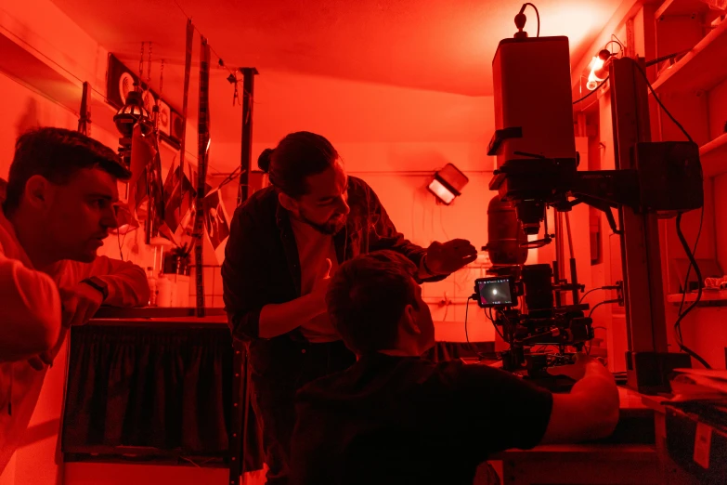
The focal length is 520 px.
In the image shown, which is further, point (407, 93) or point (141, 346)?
point (407, 93)

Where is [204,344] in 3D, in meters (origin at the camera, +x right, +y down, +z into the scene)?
(-0.67, 0.43, 2.19)

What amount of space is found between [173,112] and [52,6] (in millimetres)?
1291

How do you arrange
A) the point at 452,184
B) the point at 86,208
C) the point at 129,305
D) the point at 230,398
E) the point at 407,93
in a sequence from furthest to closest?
the point at 452,184 → the point at 407,93 → the point at 230,398 → the point at 129,305 → the point at 86,208

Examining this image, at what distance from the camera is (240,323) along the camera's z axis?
1.27 m

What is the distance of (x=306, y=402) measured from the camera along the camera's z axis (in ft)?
2.71

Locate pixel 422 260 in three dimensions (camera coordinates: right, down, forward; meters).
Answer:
(0.15, 0.05, 1.33)

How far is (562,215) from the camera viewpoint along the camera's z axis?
281cm

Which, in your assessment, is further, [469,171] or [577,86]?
[469,171]

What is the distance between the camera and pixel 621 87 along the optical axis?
3.99ft

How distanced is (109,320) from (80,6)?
5.31 feet

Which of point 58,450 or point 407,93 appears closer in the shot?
point 58,450

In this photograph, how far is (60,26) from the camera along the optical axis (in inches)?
104

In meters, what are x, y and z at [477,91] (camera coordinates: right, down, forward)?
(0.80, -1.05, 3.60)

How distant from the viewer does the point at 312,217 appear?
50.3 inches

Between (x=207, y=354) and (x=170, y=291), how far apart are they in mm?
978

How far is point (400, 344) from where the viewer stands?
0.85 metres

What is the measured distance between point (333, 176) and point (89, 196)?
1.72 feet

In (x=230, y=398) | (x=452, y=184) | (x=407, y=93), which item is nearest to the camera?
(x=230, y=398)

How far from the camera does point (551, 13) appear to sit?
262 centimetres

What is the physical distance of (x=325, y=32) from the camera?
280 centimetres

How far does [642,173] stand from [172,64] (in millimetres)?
2918

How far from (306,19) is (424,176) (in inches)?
93.2
